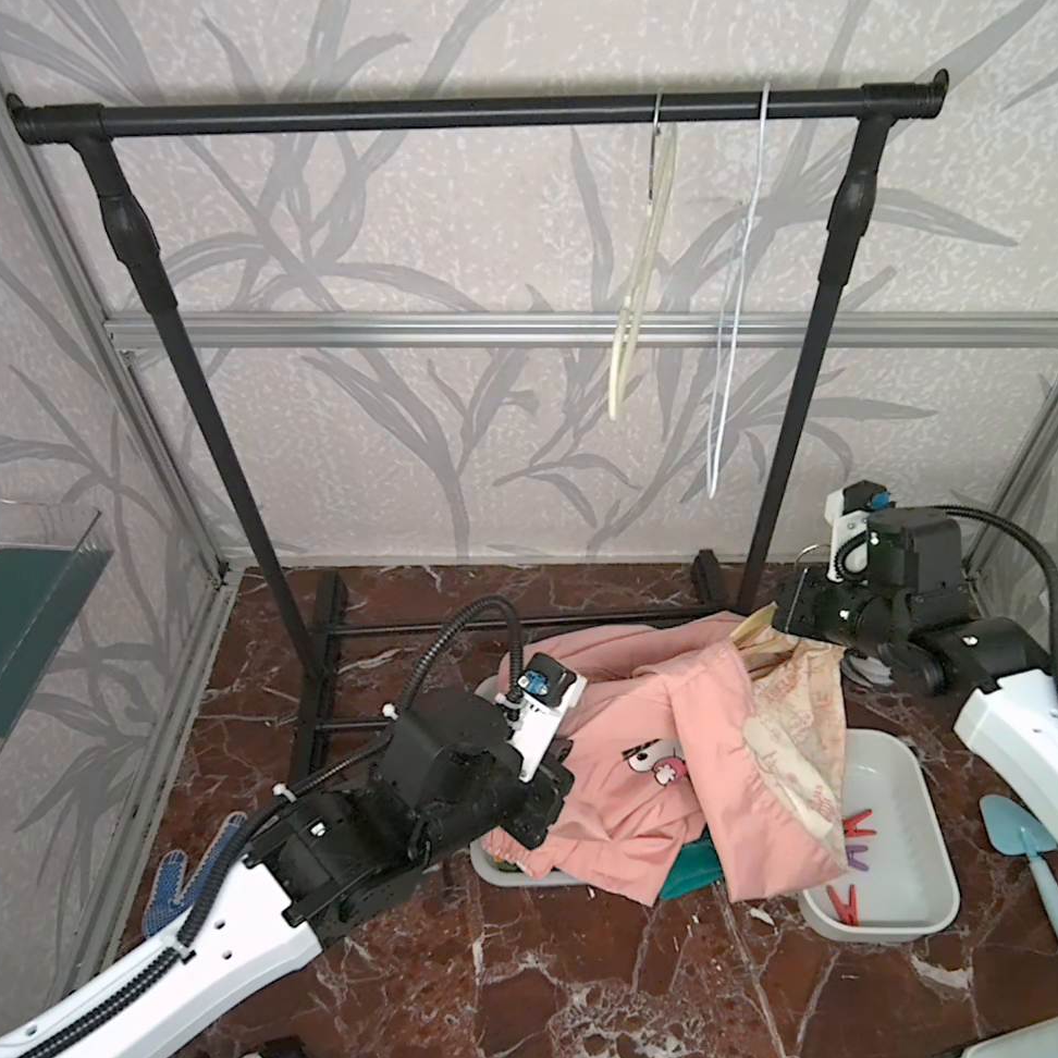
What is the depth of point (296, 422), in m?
1.08
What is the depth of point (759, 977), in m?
0.85
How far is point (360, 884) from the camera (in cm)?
48.3
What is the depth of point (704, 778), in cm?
71.6
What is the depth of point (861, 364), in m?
1.03
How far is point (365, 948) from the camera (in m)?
0.87
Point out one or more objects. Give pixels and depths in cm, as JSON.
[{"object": "red clothespin", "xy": [845, 910], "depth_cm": 88.2}]
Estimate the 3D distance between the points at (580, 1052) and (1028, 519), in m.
0.95
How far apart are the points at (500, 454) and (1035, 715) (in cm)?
78.9
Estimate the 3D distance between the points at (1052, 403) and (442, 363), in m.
0.79
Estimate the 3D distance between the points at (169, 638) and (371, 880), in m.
0.83
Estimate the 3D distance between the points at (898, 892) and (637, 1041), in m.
0.34
